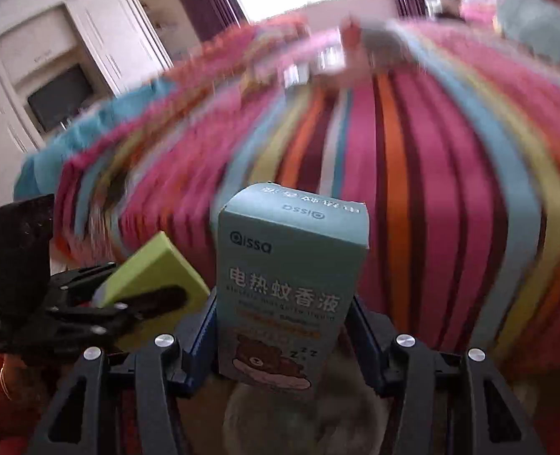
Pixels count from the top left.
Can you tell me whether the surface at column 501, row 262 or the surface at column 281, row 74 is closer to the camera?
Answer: the surface at column 501, row 262
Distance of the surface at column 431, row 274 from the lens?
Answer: 17.9 centimetres
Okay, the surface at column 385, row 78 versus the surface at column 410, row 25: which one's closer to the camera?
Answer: the surface at column 385, row 78
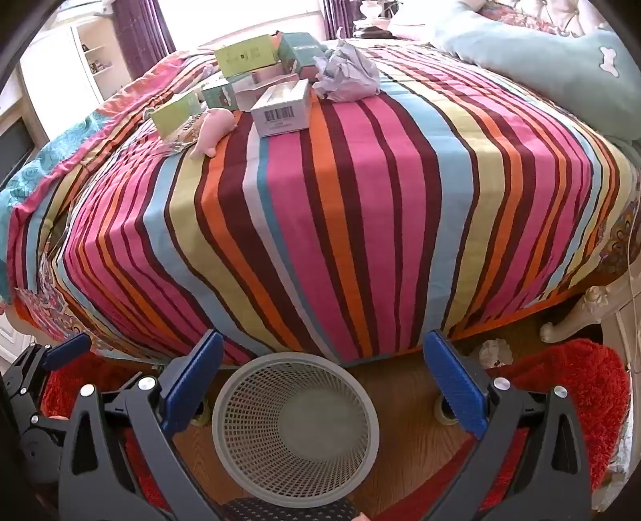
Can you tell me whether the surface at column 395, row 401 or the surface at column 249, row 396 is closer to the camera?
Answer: the surface at column 249, row 396
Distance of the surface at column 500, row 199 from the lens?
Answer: 17.7 centimetres
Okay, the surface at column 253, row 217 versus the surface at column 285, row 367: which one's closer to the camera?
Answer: the surface at column 253, row 217
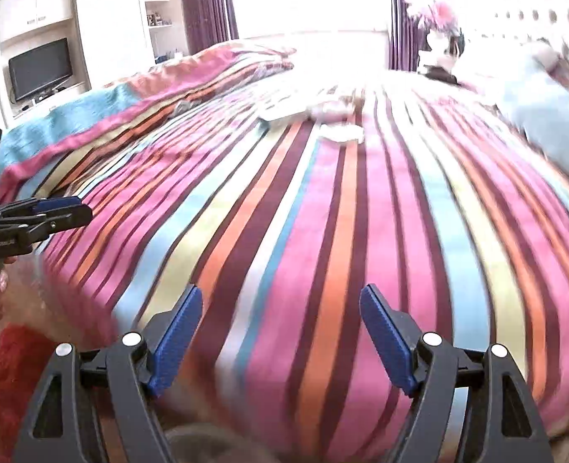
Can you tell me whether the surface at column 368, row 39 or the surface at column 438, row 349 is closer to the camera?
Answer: the surface at column 438, row 349
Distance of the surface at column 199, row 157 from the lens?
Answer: 38.4 centimetres
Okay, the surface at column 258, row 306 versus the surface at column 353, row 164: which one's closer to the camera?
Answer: the surface at column 258, row 306
